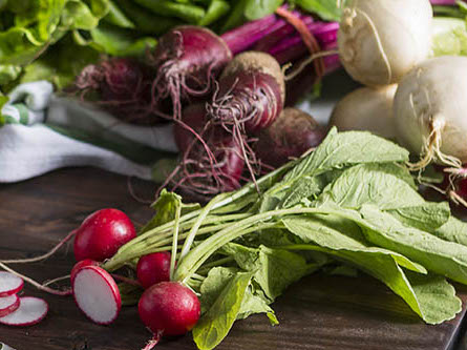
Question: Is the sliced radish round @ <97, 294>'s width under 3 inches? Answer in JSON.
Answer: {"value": true}

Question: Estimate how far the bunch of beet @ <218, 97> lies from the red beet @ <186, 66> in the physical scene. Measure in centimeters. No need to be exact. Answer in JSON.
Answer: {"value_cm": 3}

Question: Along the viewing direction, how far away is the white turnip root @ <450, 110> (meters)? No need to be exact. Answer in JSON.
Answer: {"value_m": 0.82}

